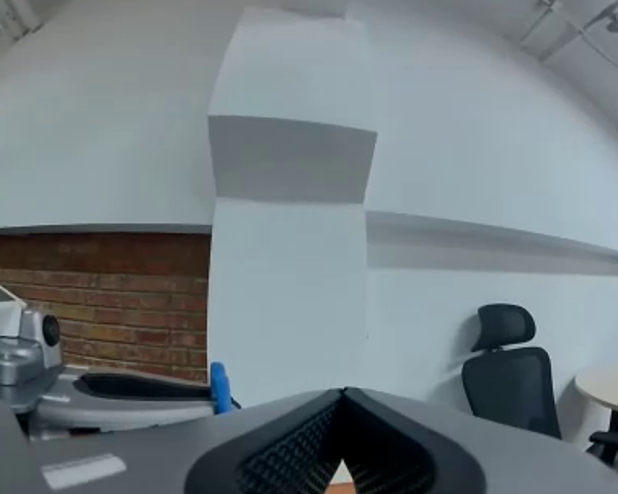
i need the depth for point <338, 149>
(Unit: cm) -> Depth: 59.3 centimeters.
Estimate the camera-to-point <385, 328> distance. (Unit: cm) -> Depth: 78.9 centimeters.
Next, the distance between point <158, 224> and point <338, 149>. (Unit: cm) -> I get 54.9 centimeters.
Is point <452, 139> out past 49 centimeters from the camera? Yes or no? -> yes
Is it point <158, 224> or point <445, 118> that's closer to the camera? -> Closer: point <158, 224>
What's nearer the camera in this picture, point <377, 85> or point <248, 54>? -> Point <248, 54>, I think.
